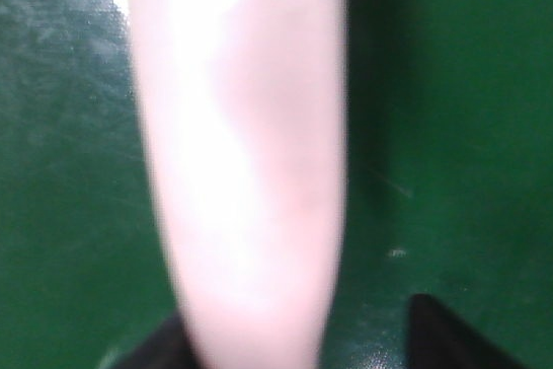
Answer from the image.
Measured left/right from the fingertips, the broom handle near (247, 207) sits 0.4 inches to the left.
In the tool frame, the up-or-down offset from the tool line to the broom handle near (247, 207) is 1.4 inches up.
